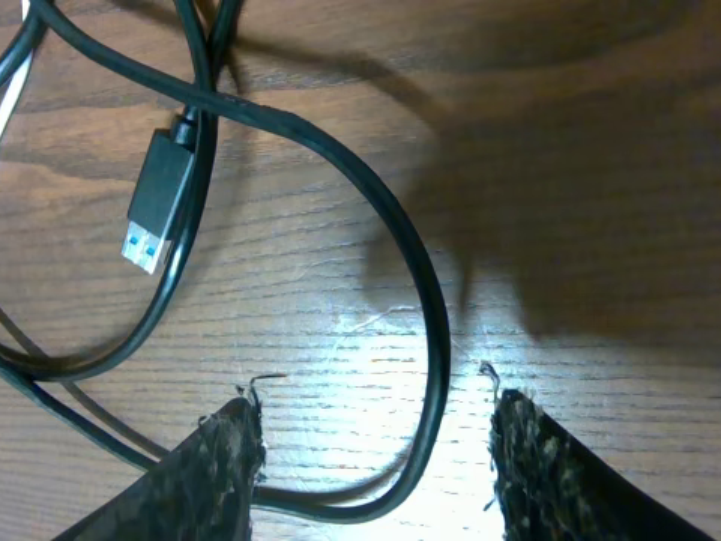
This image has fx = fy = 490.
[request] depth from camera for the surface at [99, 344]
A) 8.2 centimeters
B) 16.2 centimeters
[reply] B) 16.2 centimeters
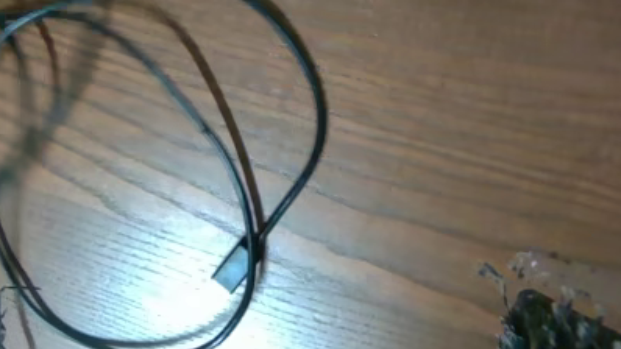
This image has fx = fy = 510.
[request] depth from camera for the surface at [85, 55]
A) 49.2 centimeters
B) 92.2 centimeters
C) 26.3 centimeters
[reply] C) 26.3 centimeters
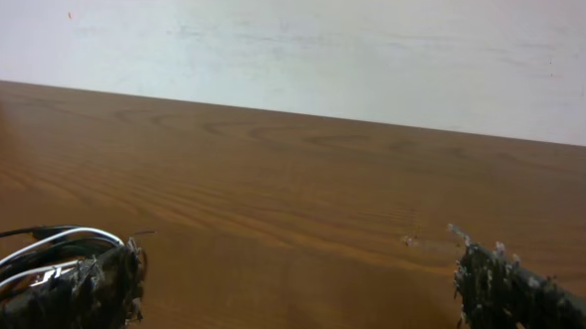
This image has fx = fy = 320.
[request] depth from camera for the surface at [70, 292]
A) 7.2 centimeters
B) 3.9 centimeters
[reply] A) 7.2 centimeters
